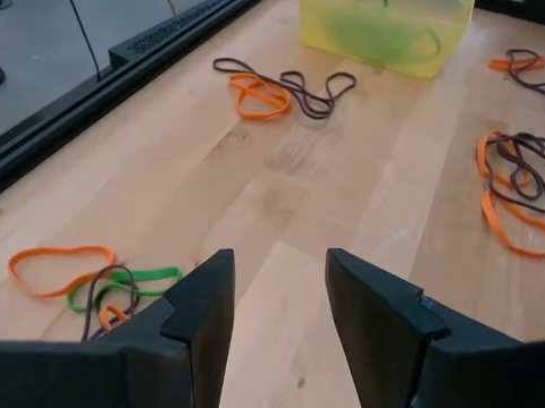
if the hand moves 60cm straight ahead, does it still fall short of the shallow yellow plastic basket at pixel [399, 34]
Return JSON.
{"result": false}
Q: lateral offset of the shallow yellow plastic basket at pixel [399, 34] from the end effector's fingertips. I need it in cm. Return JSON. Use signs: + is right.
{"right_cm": 16}
